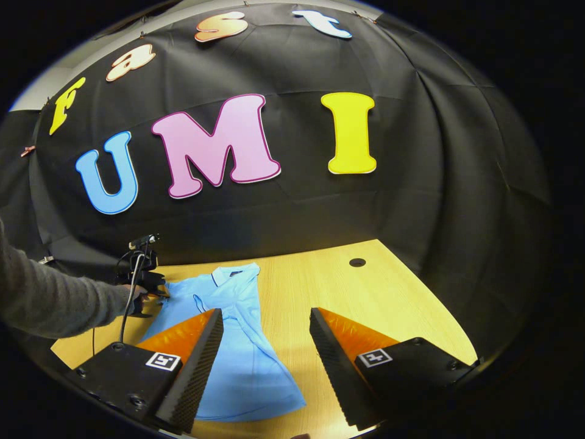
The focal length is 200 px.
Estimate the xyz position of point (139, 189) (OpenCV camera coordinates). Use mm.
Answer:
(-507, -120, 499)

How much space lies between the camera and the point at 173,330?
87 mm

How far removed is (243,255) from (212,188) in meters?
0.303

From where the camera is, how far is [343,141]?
52.8 cm

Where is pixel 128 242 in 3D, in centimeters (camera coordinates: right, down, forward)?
(-64.5, 10.1, 56.6)

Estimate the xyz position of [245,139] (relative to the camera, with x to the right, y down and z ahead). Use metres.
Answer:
(-0.126, -0.260, 0.499)

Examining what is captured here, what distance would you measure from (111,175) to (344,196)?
80.5cm

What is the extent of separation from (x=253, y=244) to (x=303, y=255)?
0.186m

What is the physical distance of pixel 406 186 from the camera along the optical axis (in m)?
0.602

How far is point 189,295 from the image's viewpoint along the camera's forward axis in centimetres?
50.0

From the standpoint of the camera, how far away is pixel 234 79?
413mm

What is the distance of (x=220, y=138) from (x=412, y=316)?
710mm

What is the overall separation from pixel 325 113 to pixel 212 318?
23.33 inches

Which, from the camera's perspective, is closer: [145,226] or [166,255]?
[145,226]

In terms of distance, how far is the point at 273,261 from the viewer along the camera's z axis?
677 millimetres

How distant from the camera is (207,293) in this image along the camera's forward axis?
504 millimetres

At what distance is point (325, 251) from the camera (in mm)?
698

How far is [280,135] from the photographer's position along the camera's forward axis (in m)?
0.509

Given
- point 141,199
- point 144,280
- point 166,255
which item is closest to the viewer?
point 144,280

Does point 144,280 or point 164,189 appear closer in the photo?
point 144,280

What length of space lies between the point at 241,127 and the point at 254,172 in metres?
0.160

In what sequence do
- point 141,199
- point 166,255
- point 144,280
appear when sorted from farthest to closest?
point 166,255
point 141,199
point 144,280

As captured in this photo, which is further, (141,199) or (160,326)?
(141,199)
